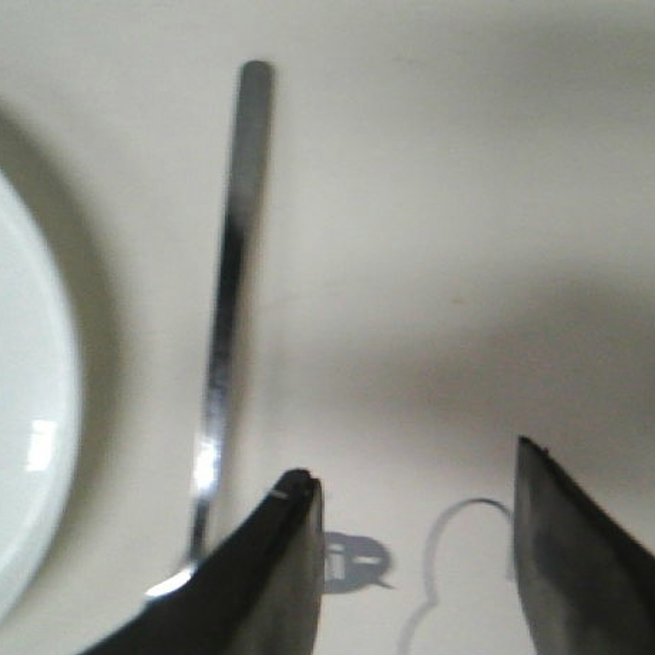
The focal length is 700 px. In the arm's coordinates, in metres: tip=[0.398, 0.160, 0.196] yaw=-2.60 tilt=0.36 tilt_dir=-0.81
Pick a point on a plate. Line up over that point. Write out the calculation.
Plate: at (17, 345)
Spot straight below the gripper: (449, 435)
Gap right in the picture ≈ -0.115 m
Gap up in the picture ≈ 0.028 m
Picture right, in the arm's axes = (cos(yaw), sin(yaw)) = (cos(-2.60), sin(-2.60)) = (-0.857, -0.516)
Picture up, in the arm's axes = (-sin(yaw), cos(yaw)) = (0.516, -0.857)
Move = gap right * picture right + gap up * picture up = -0.115 * (-0.857, -0.516) + 0.028 * (0.516, -0.857) = (0.113, 0.035) m
Target = tip + move = (0.398, 0.160) + (0.113, 0.035) = (0.511, 0.195) m
Distance to move = sqrt(0.113^2 + 0.035^2) = 0.118 m
Lined up already (within 0.02 m)? 0.118 >= 0.02, so no
